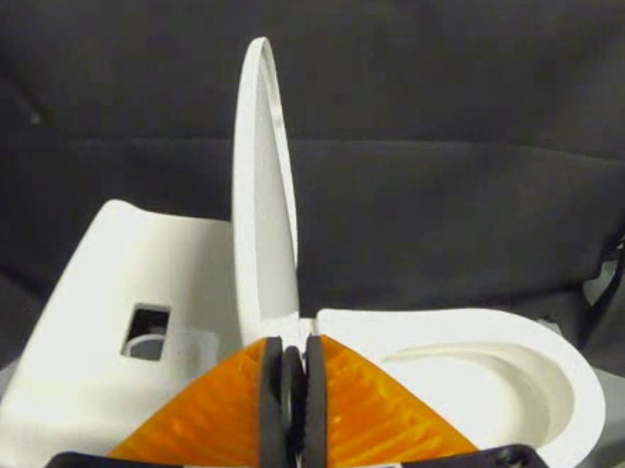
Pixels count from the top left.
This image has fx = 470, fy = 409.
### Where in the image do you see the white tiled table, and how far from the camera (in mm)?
No white tiled table visible.

